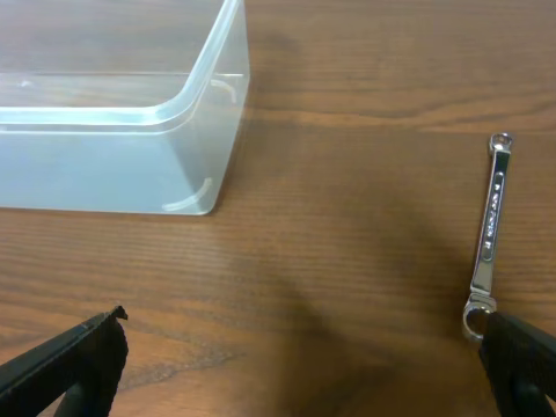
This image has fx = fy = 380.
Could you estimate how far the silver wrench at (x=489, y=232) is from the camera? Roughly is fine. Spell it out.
Twenty-three centimetres

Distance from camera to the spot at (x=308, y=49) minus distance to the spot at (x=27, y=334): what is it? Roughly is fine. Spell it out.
Fifteen centimetres

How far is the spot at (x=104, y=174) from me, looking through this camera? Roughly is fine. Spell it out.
Twenty-two centimetres

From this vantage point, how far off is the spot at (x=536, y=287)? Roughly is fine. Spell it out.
Twenty-one centimetres

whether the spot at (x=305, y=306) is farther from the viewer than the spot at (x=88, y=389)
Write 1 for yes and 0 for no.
1

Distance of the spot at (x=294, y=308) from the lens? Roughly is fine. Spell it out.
Twenty-two centimetres

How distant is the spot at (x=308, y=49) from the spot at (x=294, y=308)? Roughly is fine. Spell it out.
Twenty-seven centimetres

